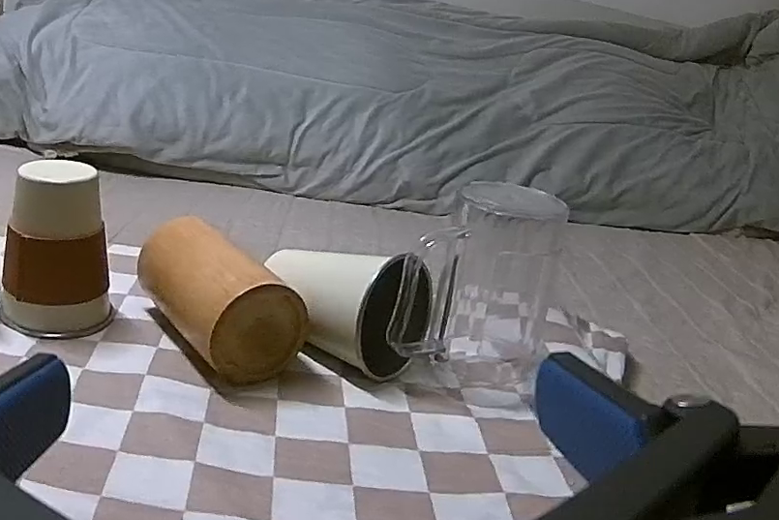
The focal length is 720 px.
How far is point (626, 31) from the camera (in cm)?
146.5
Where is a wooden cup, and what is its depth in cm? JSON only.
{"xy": [242, 319], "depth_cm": 41.0}
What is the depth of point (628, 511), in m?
0.063
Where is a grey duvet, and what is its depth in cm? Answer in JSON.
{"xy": [317, 87], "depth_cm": 121.5}
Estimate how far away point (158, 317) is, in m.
0.490
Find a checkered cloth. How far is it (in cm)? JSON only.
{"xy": [312, 458], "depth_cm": 35.7}
